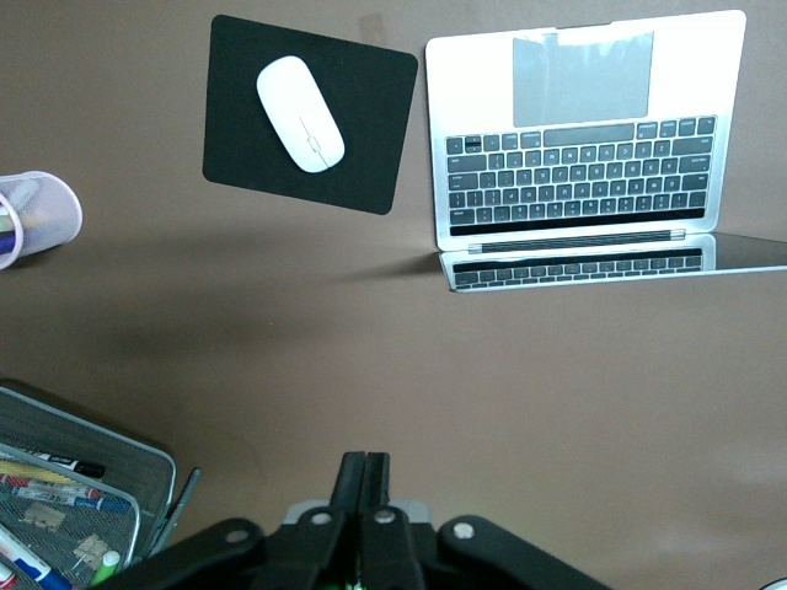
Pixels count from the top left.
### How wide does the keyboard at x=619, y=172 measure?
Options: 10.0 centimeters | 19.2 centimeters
10.0 centimeters

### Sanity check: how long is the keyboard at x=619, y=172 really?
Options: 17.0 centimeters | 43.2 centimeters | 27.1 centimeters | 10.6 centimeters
27.1 centimeters

